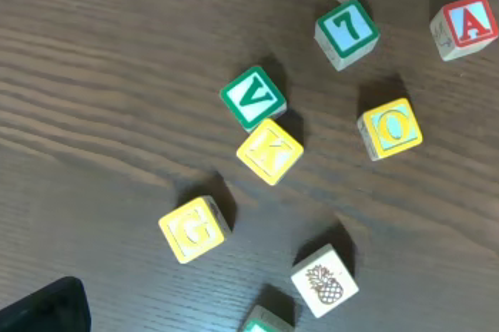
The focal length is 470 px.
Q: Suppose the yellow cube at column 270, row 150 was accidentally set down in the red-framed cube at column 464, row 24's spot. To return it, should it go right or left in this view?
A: left
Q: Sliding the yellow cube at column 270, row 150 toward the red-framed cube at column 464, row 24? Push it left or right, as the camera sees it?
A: right
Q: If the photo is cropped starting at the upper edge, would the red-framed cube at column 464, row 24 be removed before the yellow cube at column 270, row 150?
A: yes
